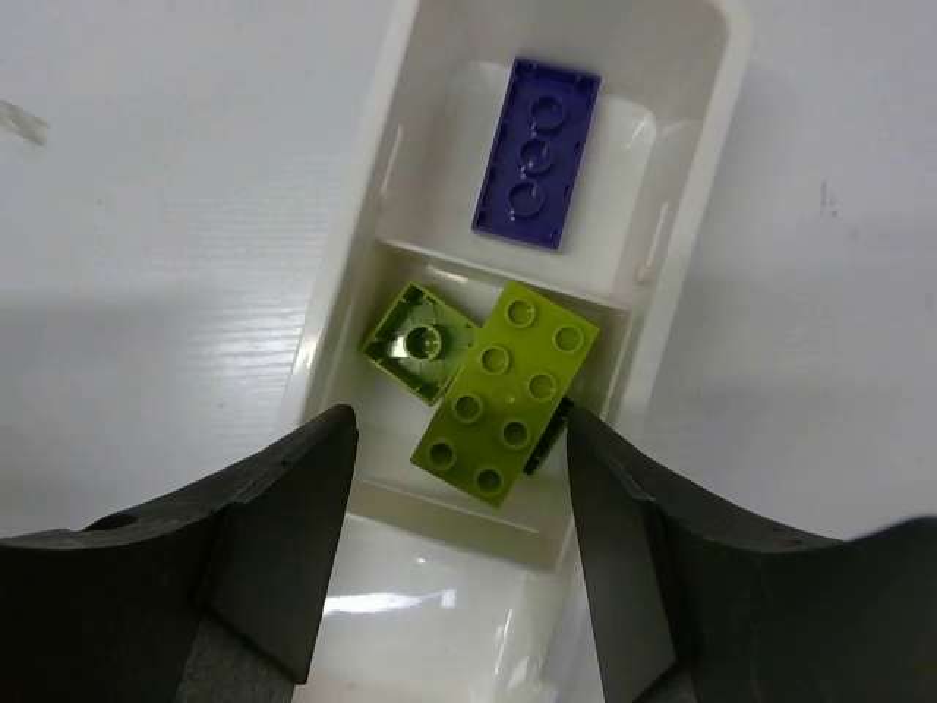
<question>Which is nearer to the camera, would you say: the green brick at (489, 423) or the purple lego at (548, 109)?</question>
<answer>green brick</answer>
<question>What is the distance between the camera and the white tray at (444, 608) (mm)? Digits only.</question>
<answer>219</answer>
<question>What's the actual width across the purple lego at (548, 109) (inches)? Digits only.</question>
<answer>1.2</answer>
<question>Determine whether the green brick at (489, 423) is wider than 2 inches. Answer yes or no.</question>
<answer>no</answer>
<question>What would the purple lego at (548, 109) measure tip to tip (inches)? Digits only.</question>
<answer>2.5</answer>
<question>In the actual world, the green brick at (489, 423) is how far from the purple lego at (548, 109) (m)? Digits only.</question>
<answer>0.115</answer>
